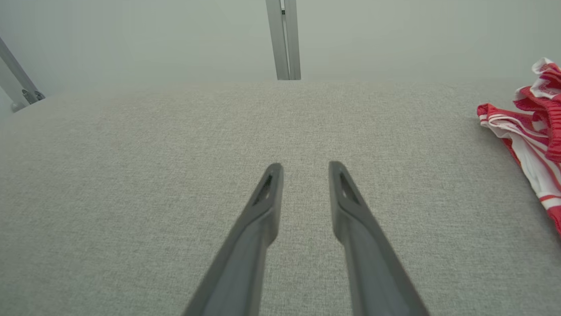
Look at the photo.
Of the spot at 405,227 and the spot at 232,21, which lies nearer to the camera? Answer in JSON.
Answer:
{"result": "spot at 405,227"}
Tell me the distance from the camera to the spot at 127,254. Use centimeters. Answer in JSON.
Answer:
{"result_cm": 22.1}
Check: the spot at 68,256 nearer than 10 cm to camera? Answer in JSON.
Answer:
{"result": false}
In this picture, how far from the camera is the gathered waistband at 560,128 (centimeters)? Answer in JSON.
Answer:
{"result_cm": 17.9}
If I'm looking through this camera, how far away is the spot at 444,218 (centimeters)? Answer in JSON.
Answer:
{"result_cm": 20.5}
